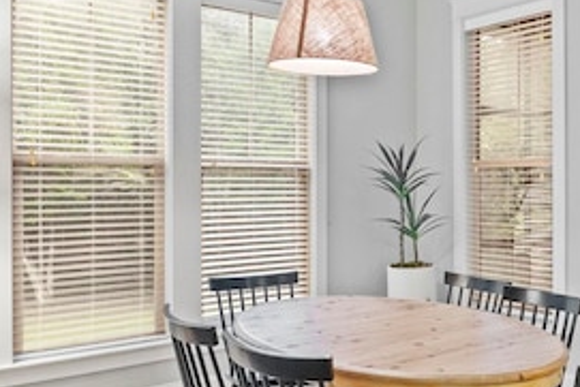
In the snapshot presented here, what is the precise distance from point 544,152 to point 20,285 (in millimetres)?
2931

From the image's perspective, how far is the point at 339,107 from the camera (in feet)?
14.8

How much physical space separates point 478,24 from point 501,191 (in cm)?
112

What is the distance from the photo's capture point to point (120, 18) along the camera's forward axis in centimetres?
382

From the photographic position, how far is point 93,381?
377 cm

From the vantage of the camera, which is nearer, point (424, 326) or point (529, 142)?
point (424, 326)

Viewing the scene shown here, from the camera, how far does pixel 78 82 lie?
12.2 ft

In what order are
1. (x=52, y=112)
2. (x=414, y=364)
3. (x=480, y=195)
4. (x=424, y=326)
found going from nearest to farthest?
(x=414, y=364)
(x=424, y=326)
(x=52, y=112)
(x=480, y=195)

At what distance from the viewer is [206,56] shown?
4.07 m

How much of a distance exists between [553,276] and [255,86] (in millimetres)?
2134

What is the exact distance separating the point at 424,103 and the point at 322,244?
49.7 inches

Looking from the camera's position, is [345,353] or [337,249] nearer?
[345,353]

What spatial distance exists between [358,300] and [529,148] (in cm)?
171

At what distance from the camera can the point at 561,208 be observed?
3765 mm

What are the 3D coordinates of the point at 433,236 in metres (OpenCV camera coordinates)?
(1.01, 0.30, 4.64)

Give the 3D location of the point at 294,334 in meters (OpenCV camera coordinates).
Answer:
(0.03, 0.50, 2.45)

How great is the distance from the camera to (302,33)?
266 cm

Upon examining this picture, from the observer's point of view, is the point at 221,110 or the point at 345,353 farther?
the point at 221,110

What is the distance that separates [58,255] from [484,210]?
253 cm

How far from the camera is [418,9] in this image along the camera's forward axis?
4.83 m

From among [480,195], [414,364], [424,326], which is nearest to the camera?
[414,364]

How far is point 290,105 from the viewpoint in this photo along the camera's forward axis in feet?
14.4

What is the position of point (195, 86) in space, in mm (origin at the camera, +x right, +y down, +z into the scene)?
(-495, -597, 3993)
